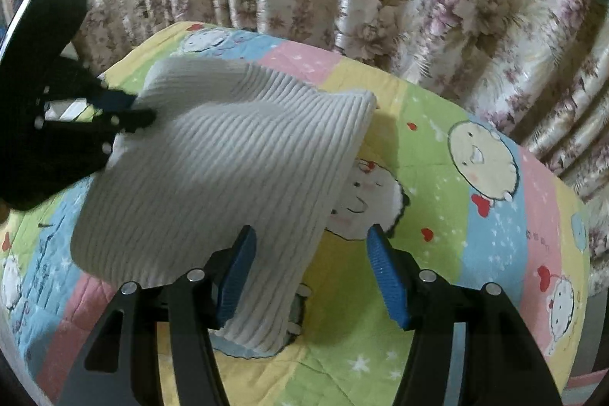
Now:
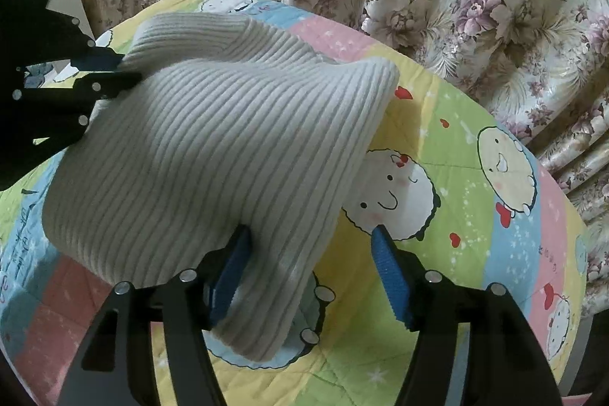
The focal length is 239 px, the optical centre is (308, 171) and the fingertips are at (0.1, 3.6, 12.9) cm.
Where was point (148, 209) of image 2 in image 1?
[163, 228]
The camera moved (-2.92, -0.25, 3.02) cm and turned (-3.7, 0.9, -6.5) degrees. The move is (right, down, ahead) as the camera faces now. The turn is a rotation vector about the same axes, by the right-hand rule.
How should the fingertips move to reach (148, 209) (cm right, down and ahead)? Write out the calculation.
In image 1: (163, 228)
Lens distortion: too large to triangulate
Estimated depth ≈ 11.1 cm
Right of the camera ≈ -9.0 cm
Down from the camera ≈ 2.2 cm
From the fingertips = (right, down, depth) − fingertips = (-9.0, 2.2, 11.1) − (0.1, 3.6, 12.9) = (-9.1, -1.4, -1.8) cm
Between the fingers? no
